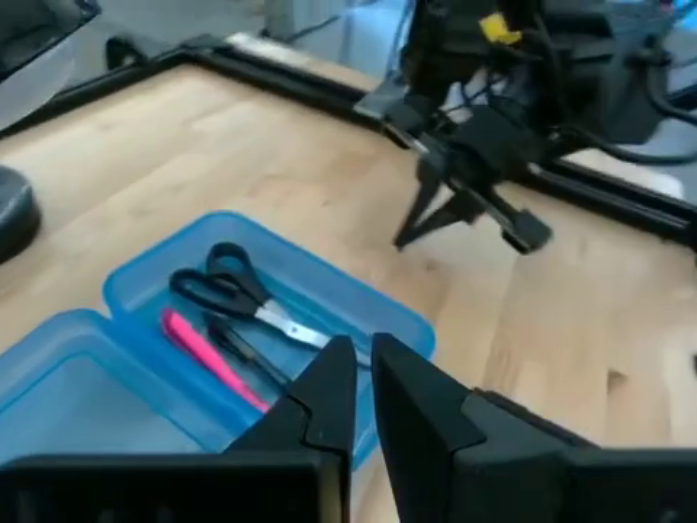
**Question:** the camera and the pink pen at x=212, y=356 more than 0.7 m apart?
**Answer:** no

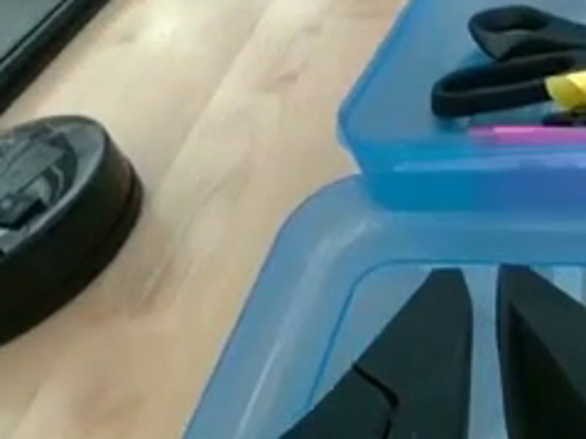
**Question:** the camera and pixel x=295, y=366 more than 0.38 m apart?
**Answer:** no

